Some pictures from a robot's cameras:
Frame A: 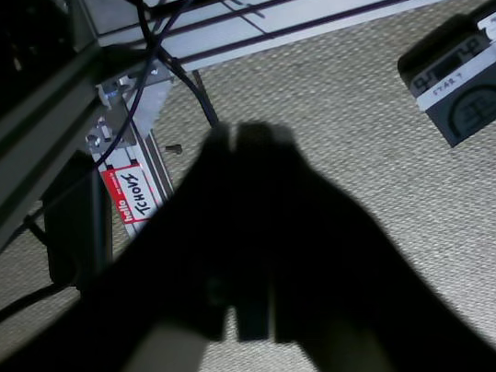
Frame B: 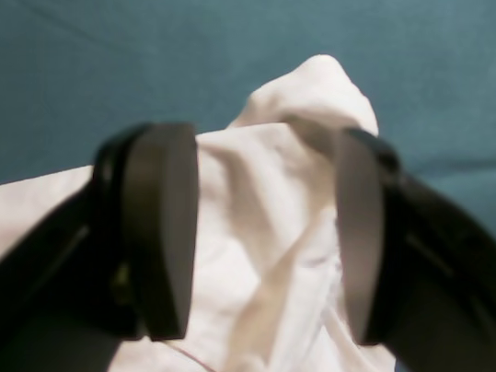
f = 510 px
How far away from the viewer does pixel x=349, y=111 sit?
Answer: 193mm
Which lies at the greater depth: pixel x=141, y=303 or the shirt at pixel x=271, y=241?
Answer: The shirt at pixel x=271, y=241
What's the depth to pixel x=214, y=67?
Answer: 258mm
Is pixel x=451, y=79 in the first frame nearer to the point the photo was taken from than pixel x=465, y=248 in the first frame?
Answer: Yep
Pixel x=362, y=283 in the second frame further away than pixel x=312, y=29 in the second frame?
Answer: Nope
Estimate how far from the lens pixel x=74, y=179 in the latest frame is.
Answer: 208mm
